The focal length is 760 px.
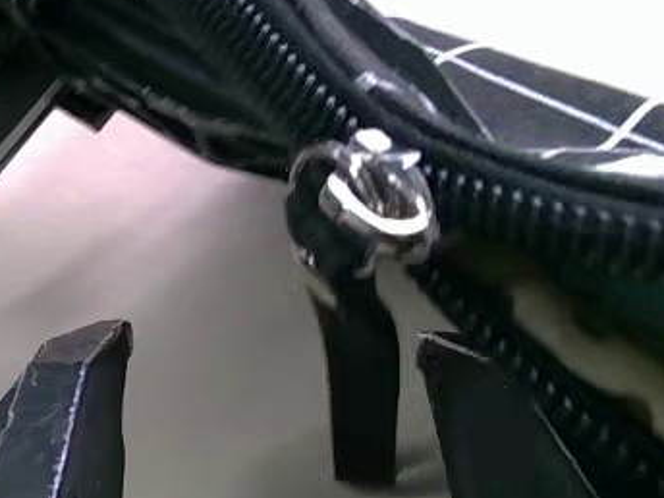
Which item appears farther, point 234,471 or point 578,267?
point 234,471

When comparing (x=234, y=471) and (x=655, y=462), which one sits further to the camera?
(x=234, y=471)

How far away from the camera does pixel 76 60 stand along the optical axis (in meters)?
0.107

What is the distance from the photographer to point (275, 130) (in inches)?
3.08

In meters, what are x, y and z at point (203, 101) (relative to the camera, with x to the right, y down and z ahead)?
(-0.017, -0.019, 0.098)

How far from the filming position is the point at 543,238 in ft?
0.230

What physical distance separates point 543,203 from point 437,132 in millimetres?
11

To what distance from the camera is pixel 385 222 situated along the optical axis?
0.070 m

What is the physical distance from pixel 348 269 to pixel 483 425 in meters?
0.023

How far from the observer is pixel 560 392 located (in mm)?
71

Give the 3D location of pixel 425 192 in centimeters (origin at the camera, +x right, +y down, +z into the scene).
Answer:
(0.8, -0.5, 7.1)

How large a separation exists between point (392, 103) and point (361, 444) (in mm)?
42

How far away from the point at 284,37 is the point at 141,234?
80mm

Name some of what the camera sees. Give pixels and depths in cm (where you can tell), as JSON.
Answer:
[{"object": "black pull strap", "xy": [365, 383]}, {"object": "metal zipper slider", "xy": [369, 195], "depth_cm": 7.1}]

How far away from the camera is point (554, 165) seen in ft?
0.230

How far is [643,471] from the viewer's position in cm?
6.7

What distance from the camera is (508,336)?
74 mm
